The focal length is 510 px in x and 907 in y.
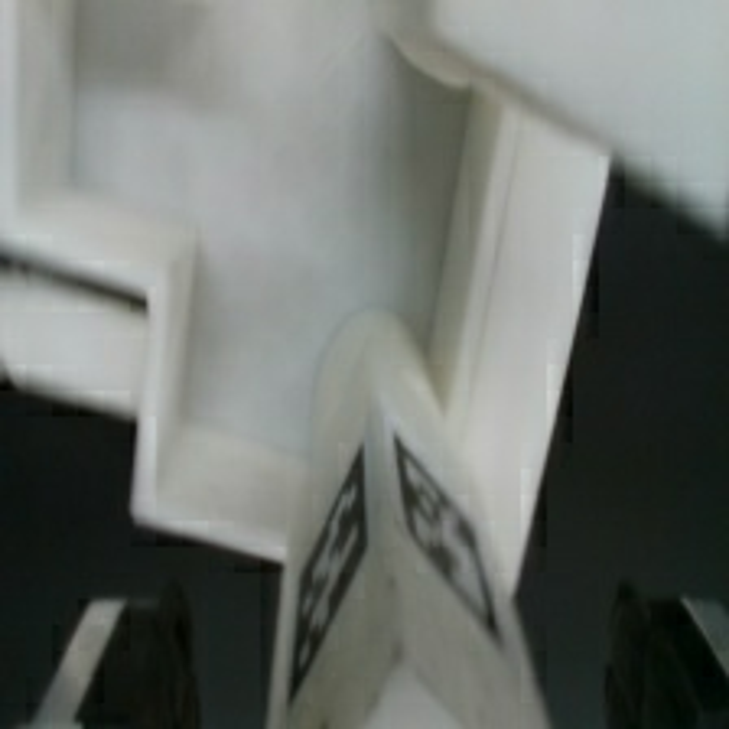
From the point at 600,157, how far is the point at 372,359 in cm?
5.5

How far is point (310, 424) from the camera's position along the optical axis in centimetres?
14.4

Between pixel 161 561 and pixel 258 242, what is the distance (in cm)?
6.3

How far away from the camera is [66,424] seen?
0.142 metres

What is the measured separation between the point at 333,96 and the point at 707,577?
0.489 feet

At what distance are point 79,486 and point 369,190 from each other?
0.094 m

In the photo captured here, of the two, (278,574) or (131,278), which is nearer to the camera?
(131,278)

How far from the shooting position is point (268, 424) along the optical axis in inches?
5.71

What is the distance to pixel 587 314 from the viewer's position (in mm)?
147

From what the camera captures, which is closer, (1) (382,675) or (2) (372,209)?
(1) (382,675)

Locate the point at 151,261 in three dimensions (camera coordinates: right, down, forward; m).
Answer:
(-0.047, -0.012, 0.110)

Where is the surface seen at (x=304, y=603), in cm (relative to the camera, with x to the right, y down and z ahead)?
(-1.2, 2.5, 9.4)

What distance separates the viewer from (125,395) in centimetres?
12.3

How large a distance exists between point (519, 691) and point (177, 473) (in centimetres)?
8.6

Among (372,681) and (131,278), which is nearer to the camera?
(372,681)

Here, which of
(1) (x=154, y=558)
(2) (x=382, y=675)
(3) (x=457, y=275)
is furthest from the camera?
(1) (x=154, y=558)

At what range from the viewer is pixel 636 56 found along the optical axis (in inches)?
1.85

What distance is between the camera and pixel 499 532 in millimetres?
126

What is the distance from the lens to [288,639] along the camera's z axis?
95 mm

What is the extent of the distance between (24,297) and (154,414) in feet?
0.112

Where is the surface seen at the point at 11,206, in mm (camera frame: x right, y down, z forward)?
(-72, -17, 103)

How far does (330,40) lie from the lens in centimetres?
12.7

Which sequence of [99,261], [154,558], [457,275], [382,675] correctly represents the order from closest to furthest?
[382,675], [99,261], [457,275], [154,558]
